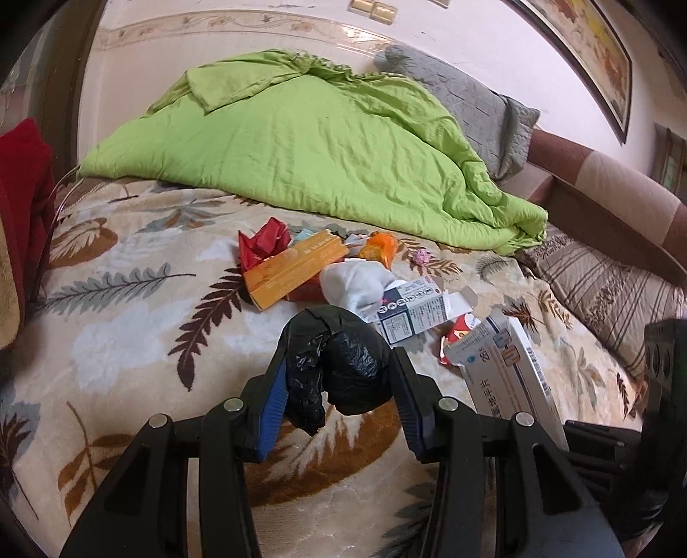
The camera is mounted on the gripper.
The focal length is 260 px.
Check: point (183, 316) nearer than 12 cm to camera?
no

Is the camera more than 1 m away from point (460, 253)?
no

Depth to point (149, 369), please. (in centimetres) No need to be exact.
15 cm

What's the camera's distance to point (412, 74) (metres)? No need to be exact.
0.62 m

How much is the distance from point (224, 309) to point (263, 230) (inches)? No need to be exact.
5 in

